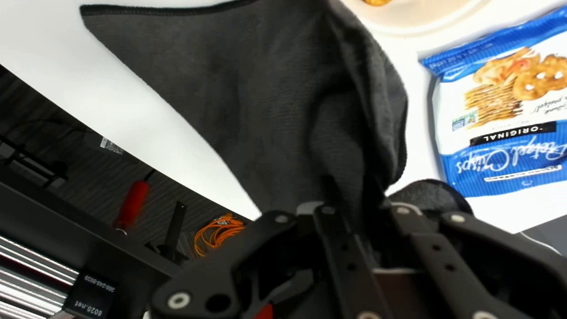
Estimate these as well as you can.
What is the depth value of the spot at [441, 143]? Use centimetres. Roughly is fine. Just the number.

33

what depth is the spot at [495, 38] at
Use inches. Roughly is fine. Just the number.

11

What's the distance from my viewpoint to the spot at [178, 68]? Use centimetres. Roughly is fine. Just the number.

29

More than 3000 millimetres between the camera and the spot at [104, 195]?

no

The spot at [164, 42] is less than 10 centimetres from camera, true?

no

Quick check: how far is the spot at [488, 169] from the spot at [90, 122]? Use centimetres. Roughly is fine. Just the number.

41

